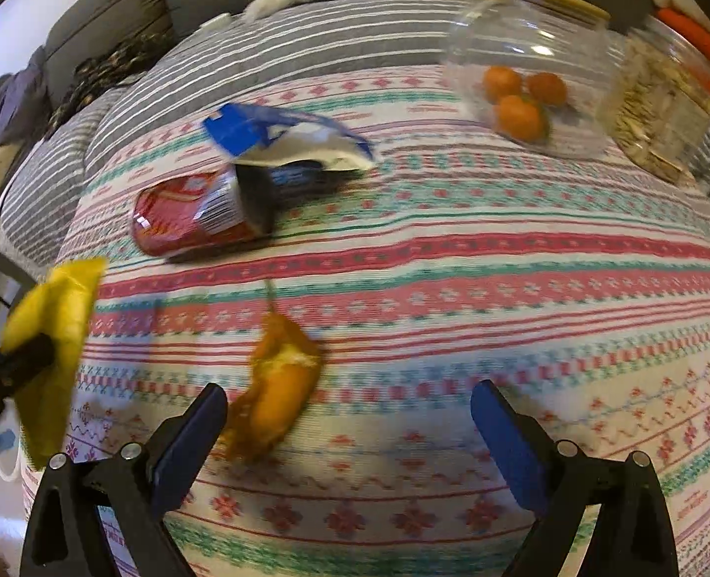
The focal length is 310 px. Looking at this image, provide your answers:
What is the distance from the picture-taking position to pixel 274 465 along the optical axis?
0.115 metres

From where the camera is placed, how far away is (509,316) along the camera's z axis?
0.129 m

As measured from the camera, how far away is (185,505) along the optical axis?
10.7cm

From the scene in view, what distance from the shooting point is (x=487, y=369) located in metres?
0.120

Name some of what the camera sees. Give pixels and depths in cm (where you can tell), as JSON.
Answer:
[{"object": "seed jar", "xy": [653, 113]}, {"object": "patterned blanket", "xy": [455, 281], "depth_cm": 14.2}]

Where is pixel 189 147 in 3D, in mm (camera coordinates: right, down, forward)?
(-157, -136, 238)

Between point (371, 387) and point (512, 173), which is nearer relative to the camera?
point (371, 387)

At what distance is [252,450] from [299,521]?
0.127 ft

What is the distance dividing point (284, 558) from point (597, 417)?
0.157m

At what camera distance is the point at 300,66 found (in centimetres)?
25.6

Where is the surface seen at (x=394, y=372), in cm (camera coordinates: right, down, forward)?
(1.7, 3.6, 12.8)

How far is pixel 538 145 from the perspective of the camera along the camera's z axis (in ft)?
0.578

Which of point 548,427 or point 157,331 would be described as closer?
point 548,427

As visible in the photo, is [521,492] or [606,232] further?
[606,232]

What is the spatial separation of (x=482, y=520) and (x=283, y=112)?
245mm

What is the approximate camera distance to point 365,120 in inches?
8.39

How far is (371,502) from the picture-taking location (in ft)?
0.337

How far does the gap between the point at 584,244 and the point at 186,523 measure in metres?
0.266
